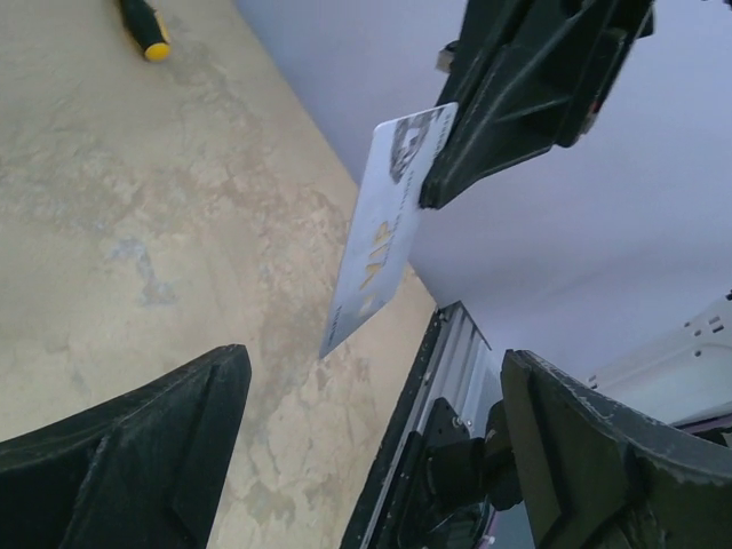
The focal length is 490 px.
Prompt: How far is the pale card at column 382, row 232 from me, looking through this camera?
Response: It's roughly 163 mm from the lens.

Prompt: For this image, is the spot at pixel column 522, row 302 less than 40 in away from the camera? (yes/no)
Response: Yes.

